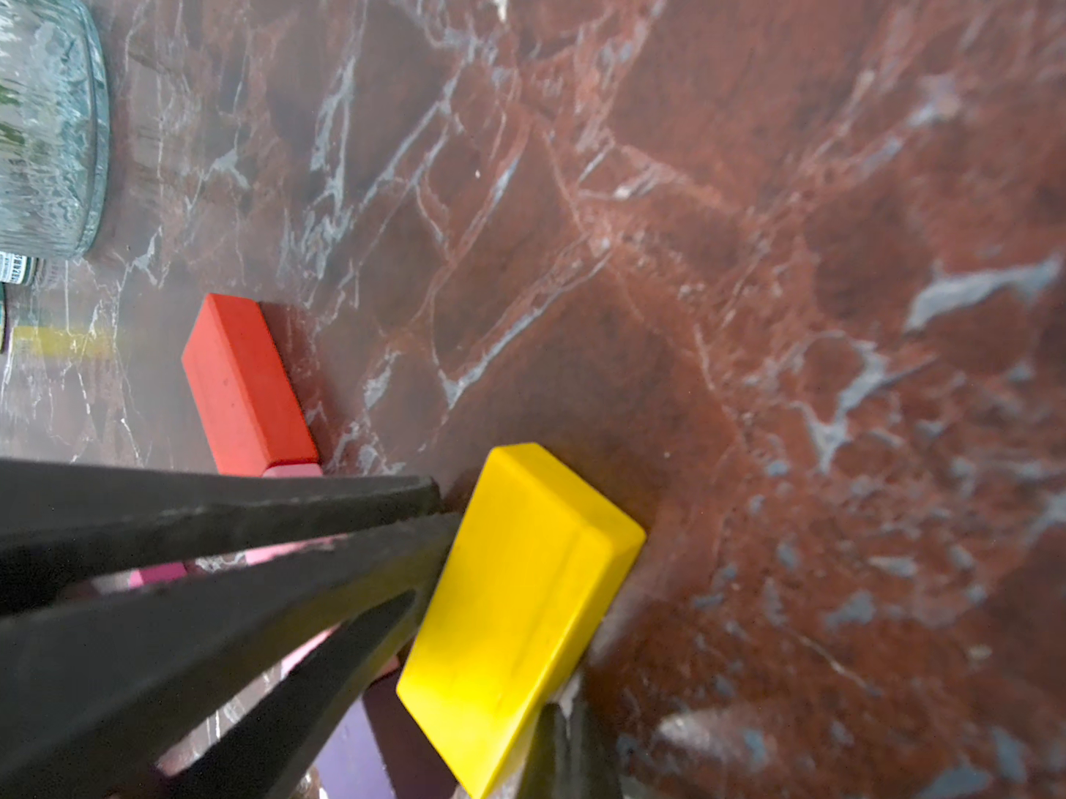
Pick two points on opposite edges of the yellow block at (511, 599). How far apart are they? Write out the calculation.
Physical size ≈ 6.0 cm
Edge pixels: (433, 746), (579, 476)
Size in pixels = sqrt((579 - 433)^2 + (746 - 476)^2) = 307 px
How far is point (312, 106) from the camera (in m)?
0.139
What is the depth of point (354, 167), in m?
0.130
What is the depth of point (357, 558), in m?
0.085
